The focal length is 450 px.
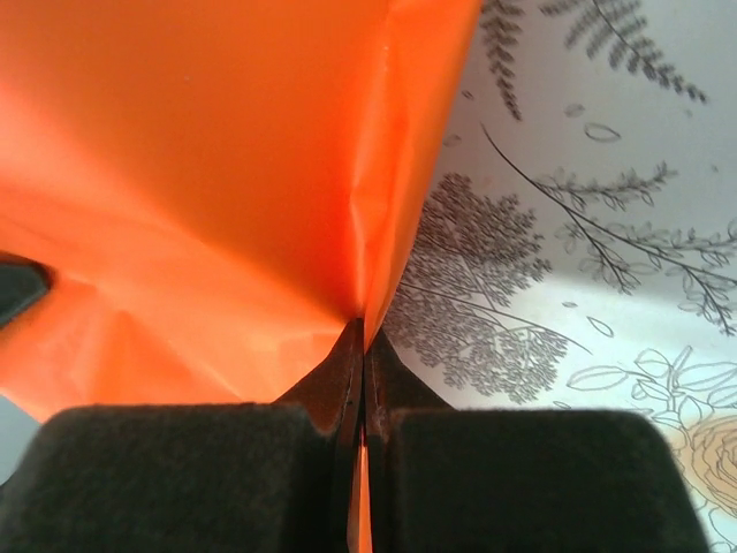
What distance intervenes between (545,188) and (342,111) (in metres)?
0.068

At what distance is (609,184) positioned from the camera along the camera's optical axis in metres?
0.122

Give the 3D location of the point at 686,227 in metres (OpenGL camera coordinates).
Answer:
(0.082, 0.012, -0.116)

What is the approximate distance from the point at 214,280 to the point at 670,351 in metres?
0.157

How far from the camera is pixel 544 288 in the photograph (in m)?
0.147

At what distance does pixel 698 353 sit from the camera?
0.417 ft

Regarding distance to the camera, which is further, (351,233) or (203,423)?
(351,233)

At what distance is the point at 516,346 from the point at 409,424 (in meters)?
0.139

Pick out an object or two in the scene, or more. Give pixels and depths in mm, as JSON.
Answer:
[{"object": "sheet", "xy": [174, 151], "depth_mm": 161}]

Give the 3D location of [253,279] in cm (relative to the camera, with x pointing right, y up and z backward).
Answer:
(-4.4, -0.2, -16.9)

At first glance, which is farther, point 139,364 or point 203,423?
point 139,364

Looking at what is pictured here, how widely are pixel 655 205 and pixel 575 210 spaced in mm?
20

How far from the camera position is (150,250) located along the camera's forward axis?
17.7 cm

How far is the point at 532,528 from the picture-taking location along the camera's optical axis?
0.029 metres

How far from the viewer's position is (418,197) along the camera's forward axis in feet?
0.455

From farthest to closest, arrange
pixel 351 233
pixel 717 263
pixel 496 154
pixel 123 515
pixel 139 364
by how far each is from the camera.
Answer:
pixel 139 364, pixel 351 233, pixel 496 154, pixel 717 263, pixel 123 515

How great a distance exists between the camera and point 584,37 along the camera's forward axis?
11.1 cm

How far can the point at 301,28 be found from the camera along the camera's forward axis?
5.46 inches
